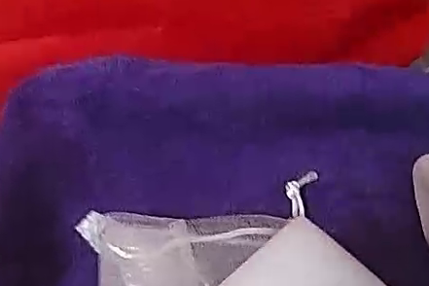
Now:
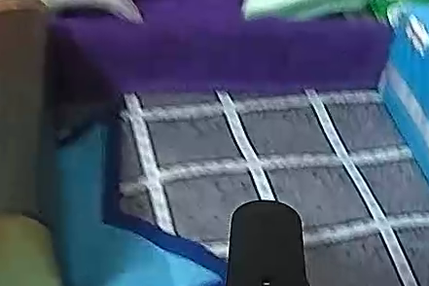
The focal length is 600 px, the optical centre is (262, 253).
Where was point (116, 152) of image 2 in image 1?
out of view
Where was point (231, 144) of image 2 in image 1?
out of view
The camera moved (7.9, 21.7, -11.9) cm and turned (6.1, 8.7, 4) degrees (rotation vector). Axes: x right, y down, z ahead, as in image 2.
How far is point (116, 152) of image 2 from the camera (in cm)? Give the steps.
Same point in image 1: out of view, so can't triangulate
Depth ≈ 24.7 cm
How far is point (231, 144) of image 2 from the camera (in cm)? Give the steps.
Same point in image 1: out of view, so can't triangulate
Depth ≈ 25.7 cm
